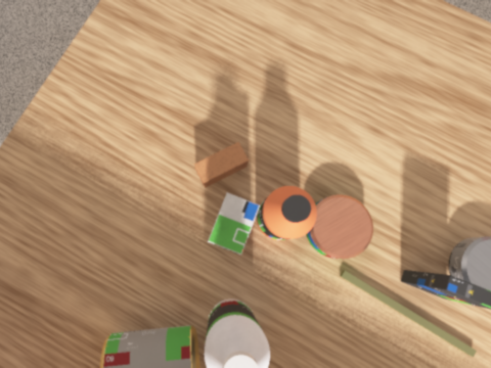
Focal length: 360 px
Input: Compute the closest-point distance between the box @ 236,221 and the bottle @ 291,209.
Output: Around 0.7 cm.
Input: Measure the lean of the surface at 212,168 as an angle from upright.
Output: Around 90°.
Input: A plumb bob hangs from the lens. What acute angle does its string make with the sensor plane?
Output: Around 79°.
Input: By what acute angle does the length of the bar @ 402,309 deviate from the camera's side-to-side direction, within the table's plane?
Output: Around 31°.
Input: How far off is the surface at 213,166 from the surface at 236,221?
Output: Around 10.6 cm.
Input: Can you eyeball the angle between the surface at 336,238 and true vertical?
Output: Around 90°.
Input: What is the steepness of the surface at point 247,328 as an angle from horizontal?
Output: Around 66°.
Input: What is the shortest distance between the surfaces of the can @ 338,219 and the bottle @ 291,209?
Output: Around 0.6 cm.
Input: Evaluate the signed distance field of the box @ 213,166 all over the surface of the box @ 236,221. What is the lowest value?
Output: Around 3.3 cm.
